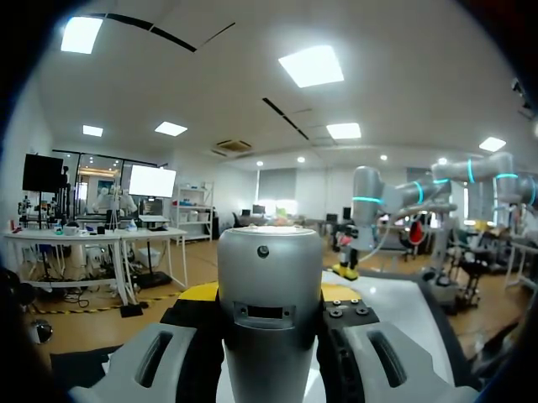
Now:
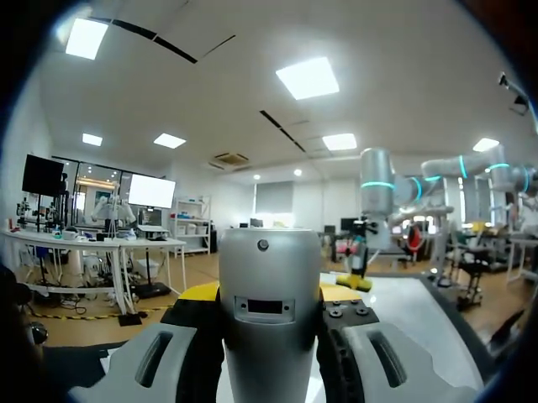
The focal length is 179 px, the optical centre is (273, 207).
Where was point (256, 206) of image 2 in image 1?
[259, 193]
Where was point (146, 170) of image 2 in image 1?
[148, 158]
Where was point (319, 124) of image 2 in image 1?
[322, 113]
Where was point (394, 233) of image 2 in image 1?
[396, 225]
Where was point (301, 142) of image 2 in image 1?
[304, 130]
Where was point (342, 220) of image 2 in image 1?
[344, 209]
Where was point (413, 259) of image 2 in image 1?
[413, 252]
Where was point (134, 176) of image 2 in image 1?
[134, 167]
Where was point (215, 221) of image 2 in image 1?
[217, 207]
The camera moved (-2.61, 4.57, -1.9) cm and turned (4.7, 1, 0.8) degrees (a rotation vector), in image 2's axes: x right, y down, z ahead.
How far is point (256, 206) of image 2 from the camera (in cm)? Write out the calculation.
Same point in image 1: (259, 193)
Lens distortion: small
With the camera's turn undone = (259, 193) rotated by (-4.7, -1, -0.8) degrees = (256, 208)
Disparity in y = 208 − 206 = 2 px, too small to triangulate
Depth ≈ 637.6 cm
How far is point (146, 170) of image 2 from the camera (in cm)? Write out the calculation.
Same point in image 1: (148, 158)
Lens distortion: too large to triangulate
Depth ≈ 458.4 cm
